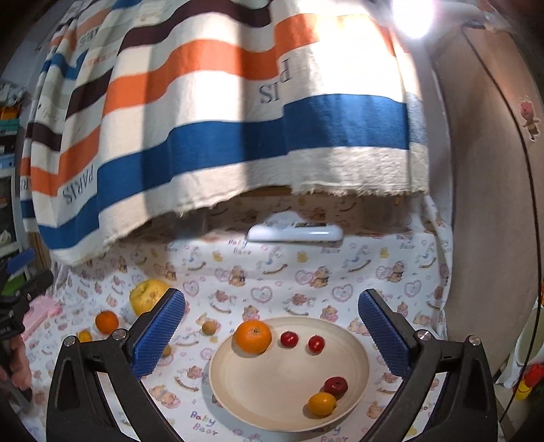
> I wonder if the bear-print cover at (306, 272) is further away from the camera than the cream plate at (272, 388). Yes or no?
yes
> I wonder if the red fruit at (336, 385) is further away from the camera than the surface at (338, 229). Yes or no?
no
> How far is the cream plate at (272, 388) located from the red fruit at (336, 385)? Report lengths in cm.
7.6cm
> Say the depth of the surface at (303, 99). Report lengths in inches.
8.3in
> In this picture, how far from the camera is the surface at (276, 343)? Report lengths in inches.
10.7in
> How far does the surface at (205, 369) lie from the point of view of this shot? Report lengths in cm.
22.7cm
